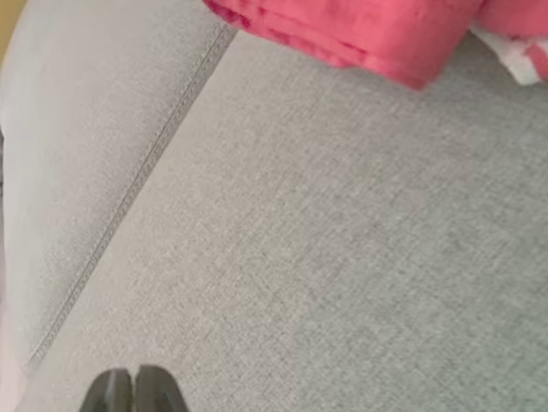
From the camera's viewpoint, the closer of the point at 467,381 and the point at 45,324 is the point at 467,381.
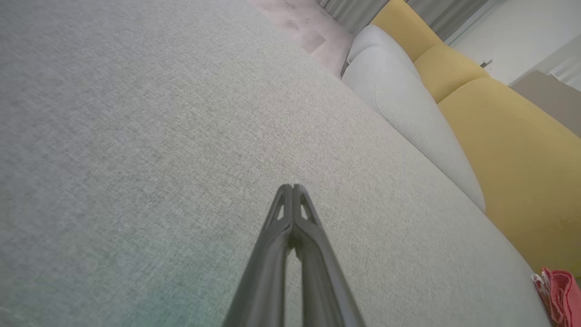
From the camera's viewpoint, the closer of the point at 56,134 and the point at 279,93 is the point at 56,134.
